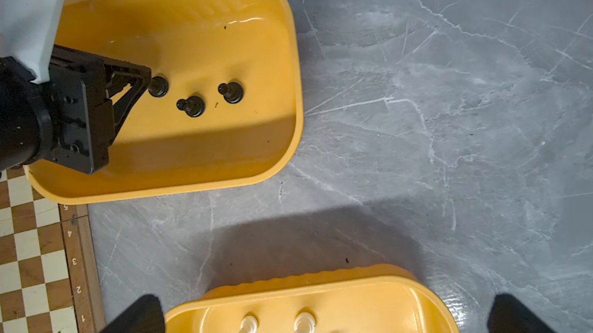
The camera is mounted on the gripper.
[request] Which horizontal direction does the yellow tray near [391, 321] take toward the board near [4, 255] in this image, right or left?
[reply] left
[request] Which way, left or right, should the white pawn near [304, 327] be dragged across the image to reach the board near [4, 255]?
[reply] left
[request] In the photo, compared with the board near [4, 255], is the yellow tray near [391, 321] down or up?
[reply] down
